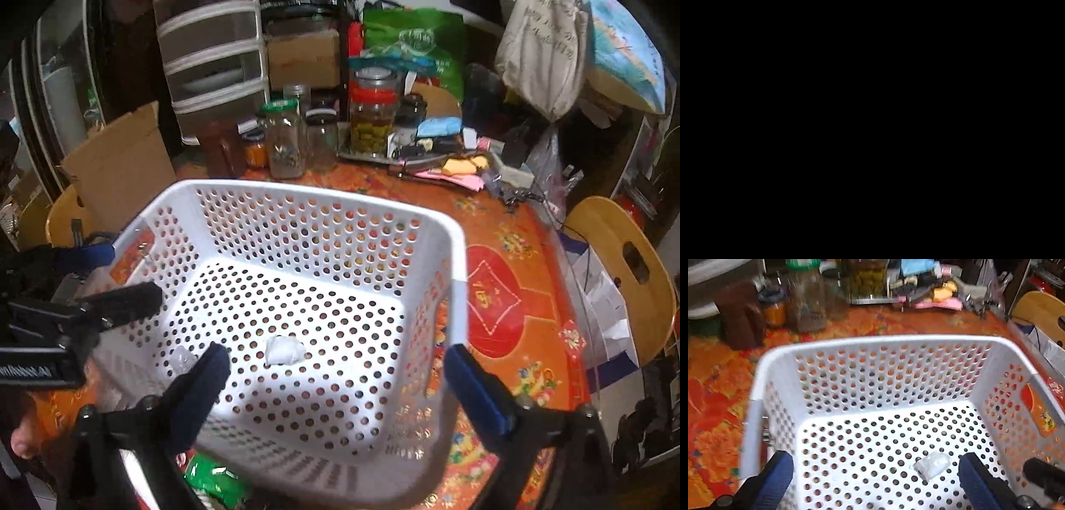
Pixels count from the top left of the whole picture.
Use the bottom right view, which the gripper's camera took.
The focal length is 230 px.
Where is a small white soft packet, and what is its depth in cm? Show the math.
Position in the image: (932, 466)
Edges: (918, 474), (949, 455)
Apparent span = sqrt((949 - 918)^2 + (474 - 455)^2) = 36 px
True span: about 4.2 cm
Depth = focal length * true span / apparent span = 230 * 4.2 / 36 = 26.8 cm
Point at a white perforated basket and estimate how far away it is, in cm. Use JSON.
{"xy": [867, 349], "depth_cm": 24.3}
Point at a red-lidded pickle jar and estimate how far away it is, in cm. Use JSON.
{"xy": [869, 267], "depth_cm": 45.9}
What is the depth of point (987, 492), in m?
0.079
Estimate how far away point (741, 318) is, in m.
0.344
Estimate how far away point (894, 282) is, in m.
0.522
